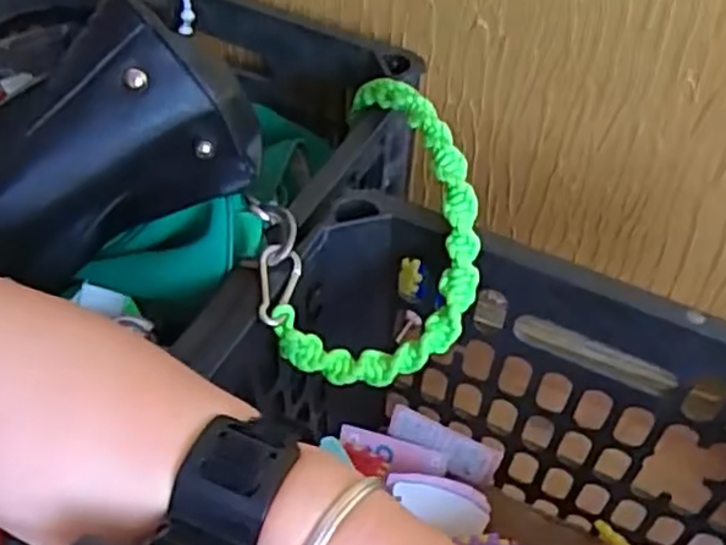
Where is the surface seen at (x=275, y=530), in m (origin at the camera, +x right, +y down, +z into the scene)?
(-0.030, 0.090, 0.270)

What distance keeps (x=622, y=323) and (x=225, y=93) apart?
0.242m

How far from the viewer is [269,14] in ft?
1.929

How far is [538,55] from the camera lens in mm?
541

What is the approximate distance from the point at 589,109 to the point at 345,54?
0.590 feet

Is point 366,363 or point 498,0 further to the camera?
point 498,0

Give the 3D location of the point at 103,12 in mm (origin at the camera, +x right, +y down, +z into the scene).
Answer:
(-126, -126, 376)

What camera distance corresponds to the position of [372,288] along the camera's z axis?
0.484m

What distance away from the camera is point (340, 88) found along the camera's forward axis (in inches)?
23.35

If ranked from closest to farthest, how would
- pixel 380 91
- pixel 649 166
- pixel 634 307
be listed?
1. pixel 634 307
2. pixel 380 91
3. pixel 649 166

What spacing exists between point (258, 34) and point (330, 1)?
0.061 metres

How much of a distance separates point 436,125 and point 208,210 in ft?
0.449

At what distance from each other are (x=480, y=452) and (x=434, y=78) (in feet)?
0.917

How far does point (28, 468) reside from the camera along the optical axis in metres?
0.289

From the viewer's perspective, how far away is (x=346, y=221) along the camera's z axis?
1.445 ft

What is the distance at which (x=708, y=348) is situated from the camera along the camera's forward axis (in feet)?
1.331

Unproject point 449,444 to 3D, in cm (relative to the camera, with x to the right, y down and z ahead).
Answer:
(6.3, 12.6, 56.9)

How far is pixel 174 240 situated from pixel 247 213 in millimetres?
48

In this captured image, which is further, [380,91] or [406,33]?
[406,33]

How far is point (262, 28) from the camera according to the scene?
59.2 cm

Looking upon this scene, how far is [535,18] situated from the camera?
52.1 cm

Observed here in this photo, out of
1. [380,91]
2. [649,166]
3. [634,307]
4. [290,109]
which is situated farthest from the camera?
[290,109]

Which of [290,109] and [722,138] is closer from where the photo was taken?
[722,138]
